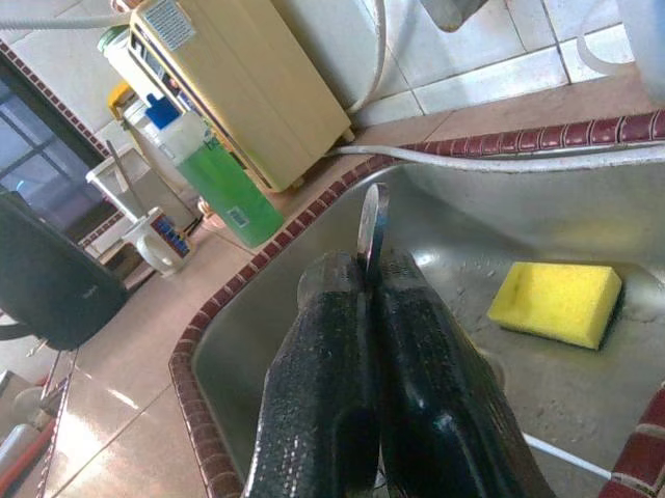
(1) The yellow sponge at (557, 301) — how wide is it in reality in millimetres?
Solution: It's about 93mm across.
(2) At what distance from the camera does the yellow sponge at (557, 301) appear in millimetres?
Solution: About 356mm.
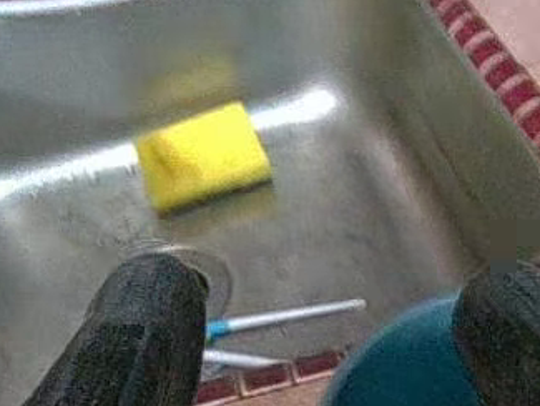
(3) At what distance from the camera does the yellow sponge at (205, 155) appear in millimetres?
Solution: About 511mm.
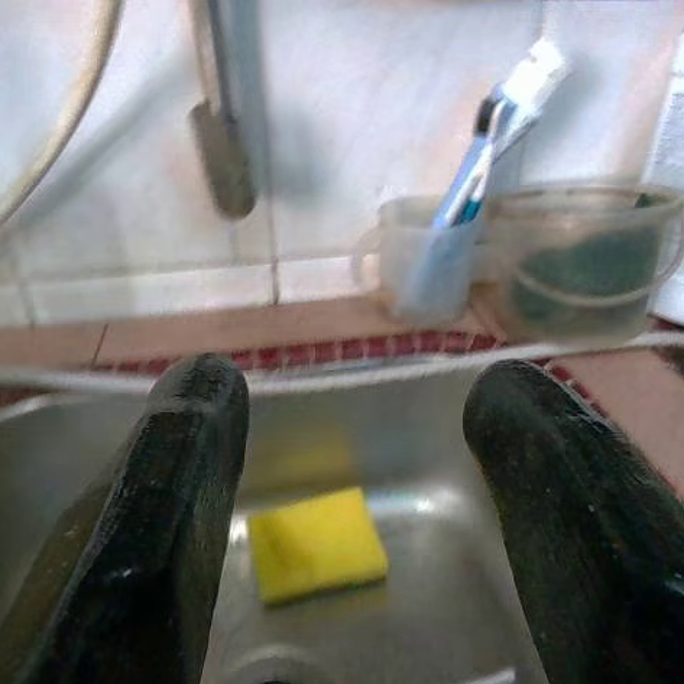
(4) At what distance from the camera does the yellow sponge at (318, 543) appear in millimetres?
Solution: About 425mm.
